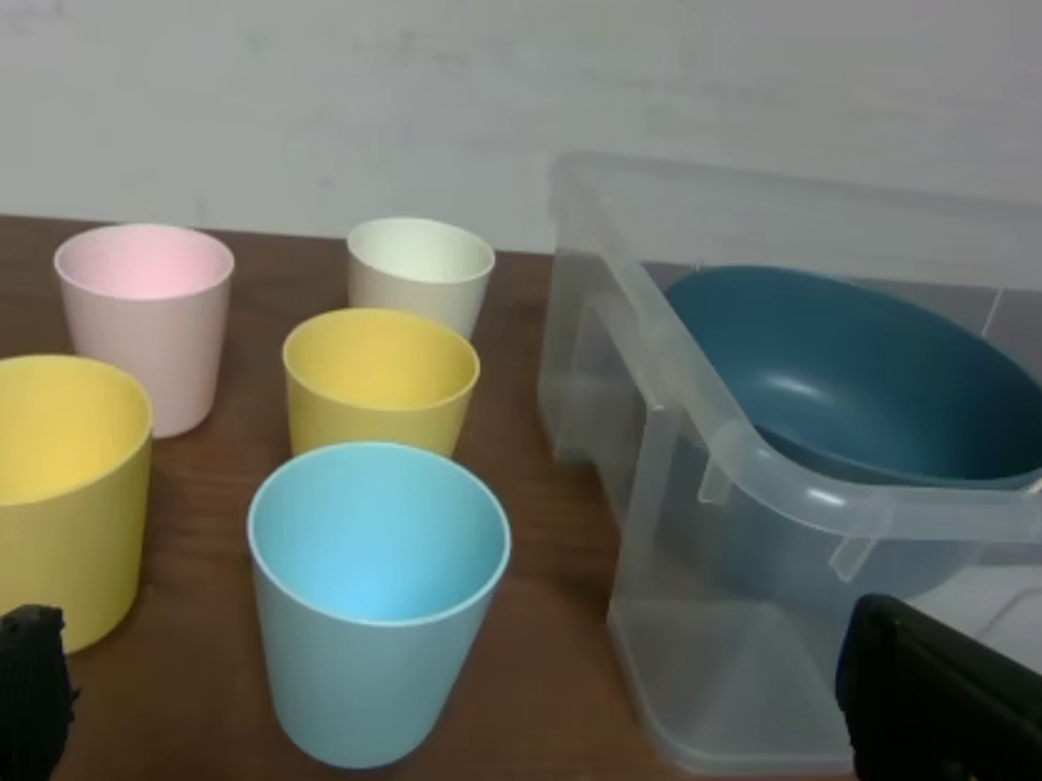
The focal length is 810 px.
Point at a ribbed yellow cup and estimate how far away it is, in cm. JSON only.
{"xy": [21, 441], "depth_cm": 29.2}
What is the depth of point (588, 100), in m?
0.576
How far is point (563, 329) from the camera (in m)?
0.412
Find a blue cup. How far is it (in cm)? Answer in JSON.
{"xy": [379, 528], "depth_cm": 27.6}
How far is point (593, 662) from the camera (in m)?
0.306
